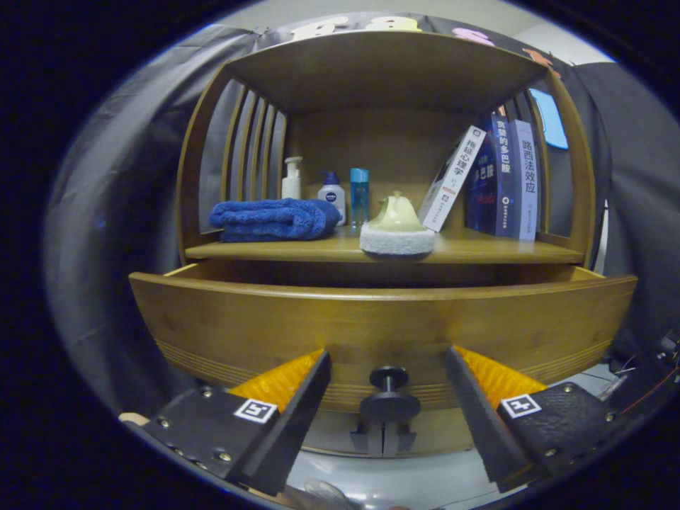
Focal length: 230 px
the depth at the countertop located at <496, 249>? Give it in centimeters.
21.6 centimetres, roughly.
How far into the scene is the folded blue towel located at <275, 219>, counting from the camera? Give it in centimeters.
Somewhere near 29.4 centimetres.
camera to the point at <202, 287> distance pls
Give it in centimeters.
Close to 15.6 centimetres.
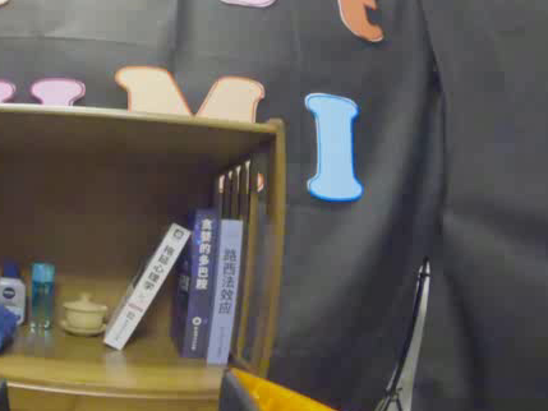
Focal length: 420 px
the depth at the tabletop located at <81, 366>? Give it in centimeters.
48.9 centimetres, roughly.
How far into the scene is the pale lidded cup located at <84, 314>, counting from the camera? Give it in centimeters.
Somewhere near 64.3 centimetres.
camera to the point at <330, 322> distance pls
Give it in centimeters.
Close to 99.2 centimetres.
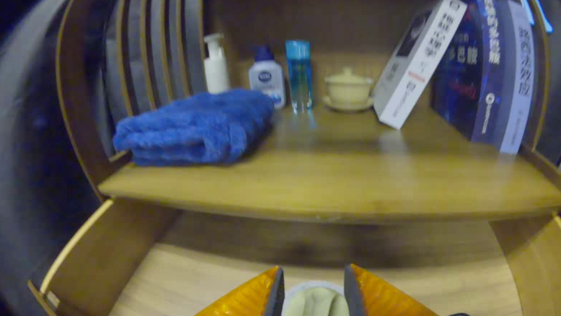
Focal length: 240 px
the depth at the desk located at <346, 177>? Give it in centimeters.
19.6 centimetres, roughly.
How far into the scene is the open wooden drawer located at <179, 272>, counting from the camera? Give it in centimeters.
Somewhere near 24.8 centimetres.
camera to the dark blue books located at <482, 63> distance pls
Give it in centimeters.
Close to 18.3 centimetres.
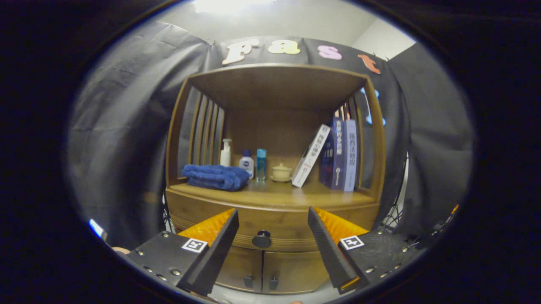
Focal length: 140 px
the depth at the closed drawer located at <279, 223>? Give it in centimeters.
25.2 centimetres, roughly.
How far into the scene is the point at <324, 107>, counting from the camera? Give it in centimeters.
Somewhere near 55.1 centimetres.
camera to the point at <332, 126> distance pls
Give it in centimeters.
Close to 41.9 centimetres.
